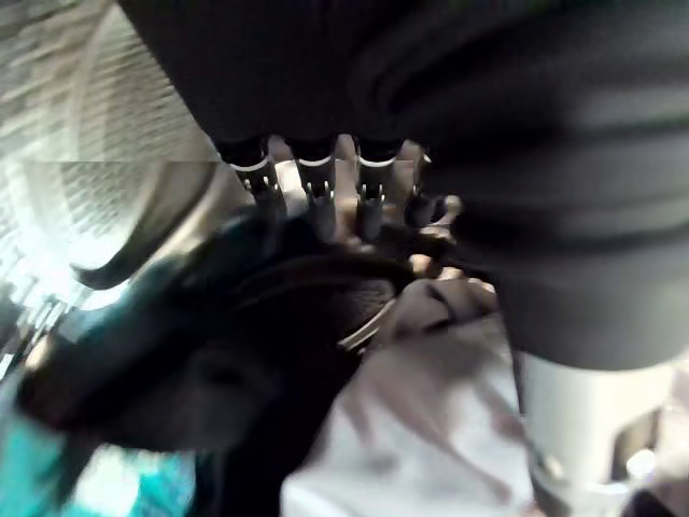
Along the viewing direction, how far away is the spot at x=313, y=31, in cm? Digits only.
4.0

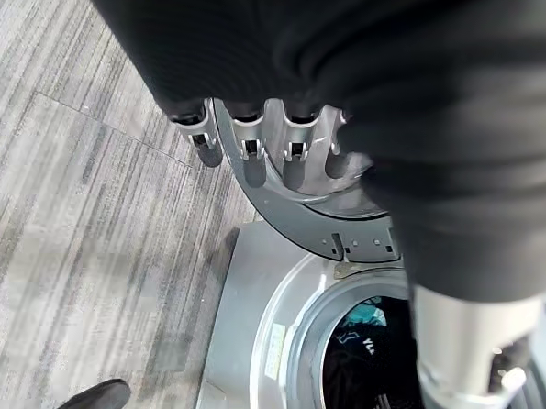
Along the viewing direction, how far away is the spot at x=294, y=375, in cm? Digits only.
46.3

